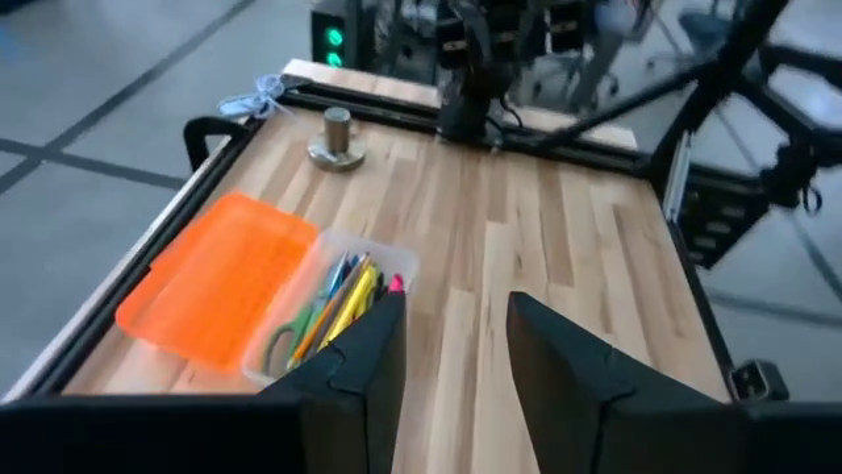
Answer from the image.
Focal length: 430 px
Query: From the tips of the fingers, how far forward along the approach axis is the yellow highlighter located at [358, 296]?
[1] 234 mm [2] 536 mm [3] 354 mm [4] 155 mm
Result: [3] 354 mm
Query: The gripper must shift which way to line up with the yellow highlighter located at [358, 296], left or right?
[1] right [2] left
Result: [2] left
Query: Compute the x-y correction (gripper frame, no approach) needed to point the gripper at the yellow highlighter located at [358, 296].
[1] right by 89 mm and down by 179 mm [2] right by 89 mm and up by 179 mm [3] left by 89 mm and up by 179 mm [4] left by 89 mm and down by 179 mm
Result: [4] left by 89 mm and down by 179 mm
